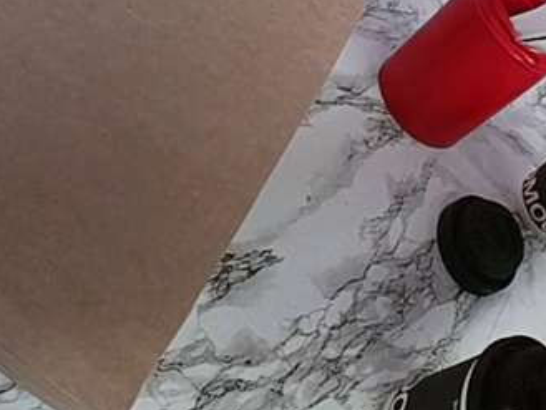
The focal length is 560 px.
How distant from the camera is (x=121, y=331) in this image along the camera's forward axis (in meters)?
0.20

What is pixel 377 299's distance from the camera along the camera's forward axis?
41.3 cm

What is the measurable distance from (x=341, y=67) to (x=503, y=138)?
211mm

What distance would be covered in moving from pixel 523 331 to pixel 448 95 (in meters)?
0.22

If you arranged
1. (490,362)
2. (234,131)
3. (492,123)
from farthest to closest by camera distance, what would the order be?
(492,123) → (490,362) → (234,131)

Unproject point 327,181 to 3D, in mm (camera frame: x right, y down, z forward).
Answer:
(43, -18, 436)

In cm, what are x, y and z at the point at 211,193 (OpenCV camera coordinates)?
(-2.7, -0.5, 24.5)

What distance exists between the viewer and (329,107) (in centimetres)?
46.8

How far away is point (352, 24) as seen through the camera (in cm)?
34.1

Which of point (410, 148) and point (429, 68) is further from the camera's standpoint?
point (410, 148)

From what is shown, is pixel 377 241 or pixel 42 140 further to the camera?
pixel 377 241

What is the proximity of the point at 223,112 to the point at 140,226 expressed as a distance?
0.08 metres

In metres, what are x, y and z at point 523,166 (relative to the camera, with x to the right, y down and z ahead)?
(0.273, -0.038, 0.569)

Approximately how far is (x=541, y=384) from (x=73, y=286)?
0.26m

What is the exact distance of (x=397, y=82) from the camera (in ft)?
1.60

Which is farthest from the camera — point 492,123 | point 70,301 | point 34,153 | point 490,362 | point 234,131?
point 492,123

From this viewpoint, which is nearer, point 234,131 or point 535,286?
point 234,131

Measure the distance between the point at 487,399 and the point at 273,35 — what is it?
0.24 m

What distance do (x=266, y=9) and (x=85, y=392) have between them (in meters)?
0.23

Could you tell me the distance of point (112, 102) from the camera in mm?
248

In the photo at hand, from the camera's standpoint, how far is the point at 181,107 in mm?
261

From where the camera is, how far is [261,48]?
29.8cm

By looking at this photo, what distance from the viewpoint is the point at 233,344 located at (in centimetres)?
35.0
